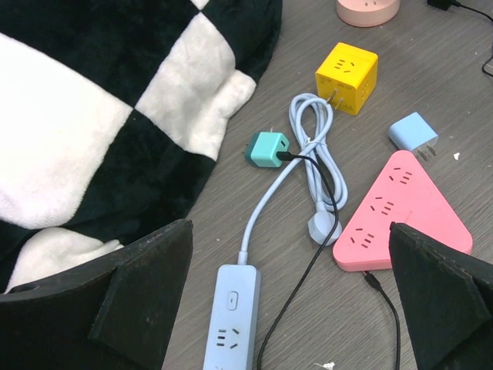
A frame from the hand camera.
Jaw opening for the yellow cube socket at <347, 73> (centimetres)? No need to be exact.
It's about 7 cm across.
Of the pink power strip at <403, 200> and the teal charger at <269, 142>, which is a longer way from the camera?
I'd go with the teal charger.
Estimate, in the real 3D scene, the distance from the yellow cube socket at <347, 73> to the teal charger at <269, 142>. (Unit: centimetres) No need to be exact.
About 13 cm apart.
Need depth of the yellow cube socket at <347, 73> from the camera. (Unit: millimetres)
Close to 407 mm.
